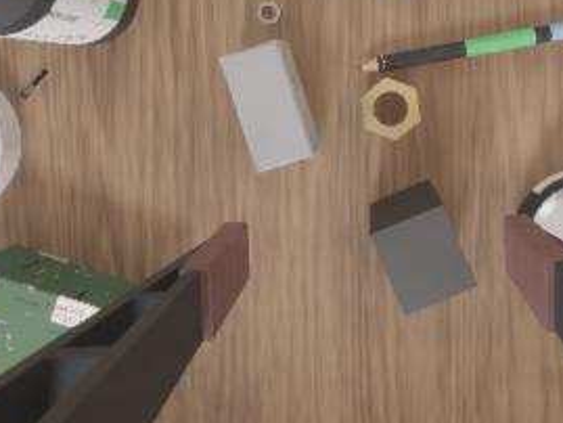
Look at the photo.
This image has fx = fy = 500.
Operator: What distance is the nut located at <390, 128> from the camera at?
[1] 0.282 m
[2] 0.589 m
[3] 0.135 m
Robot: [1]
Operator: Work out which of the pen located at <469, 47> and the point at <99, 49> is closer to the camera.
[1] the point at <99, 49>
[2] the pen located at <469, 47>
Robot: [2]
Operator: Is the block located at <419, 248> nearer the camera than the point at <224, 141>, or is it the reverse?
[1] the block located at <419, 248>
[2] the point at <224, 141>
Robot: [1]
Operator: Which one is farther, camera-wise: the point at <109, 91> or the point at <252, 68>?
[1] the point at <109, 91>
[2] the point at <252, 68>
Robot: [1]
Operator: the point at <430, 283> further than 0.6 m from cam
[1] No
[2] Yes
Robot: [1]
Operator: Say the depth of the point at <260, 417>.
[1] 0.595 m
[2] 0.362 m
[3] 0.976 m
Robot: [2]
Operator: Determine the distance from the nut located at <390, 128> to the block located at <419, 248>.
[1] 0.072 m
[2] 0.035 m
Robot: [1]
